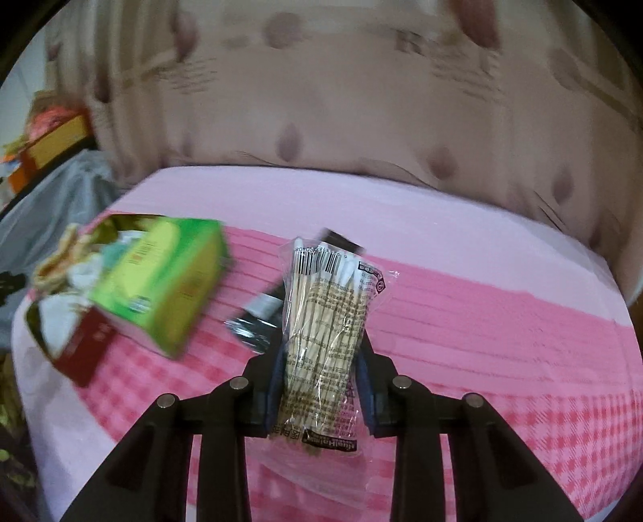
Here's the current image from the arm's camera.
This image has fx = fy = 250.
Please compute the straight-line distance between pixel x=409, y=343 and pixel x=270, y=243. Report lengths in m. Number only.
0.20
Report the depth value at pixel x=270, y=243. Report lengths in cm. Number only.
31
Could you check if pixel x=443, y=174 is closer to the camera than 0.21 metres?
no
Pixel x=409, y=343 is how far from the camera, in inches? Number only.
8
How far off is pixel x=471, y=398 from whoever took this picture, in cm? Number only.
7
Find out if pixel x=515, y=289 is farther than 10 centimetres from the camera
yes
